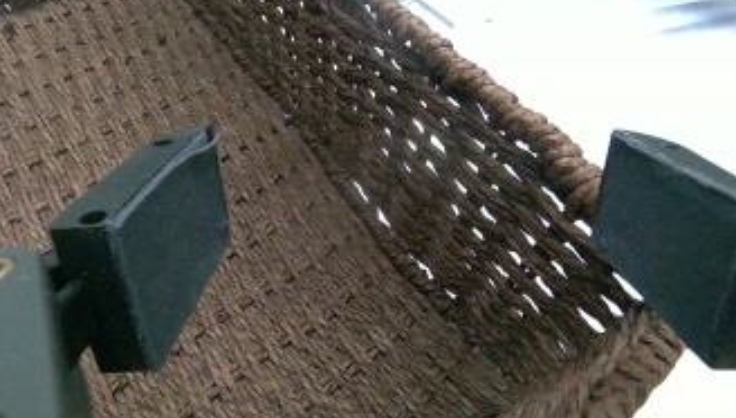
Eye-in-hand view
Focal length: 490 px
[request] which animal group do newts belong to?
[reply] Amphibians
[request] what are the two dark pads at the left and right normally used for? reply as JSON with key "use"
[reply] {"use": "gripping objects"}
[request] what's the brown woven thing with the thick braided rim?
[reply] A woven basket
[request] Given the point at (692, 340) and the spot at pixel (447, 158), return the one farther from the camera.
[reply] the spot at pixel (447, 158)
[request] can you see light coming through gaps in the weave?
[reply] Yes, through several gaps
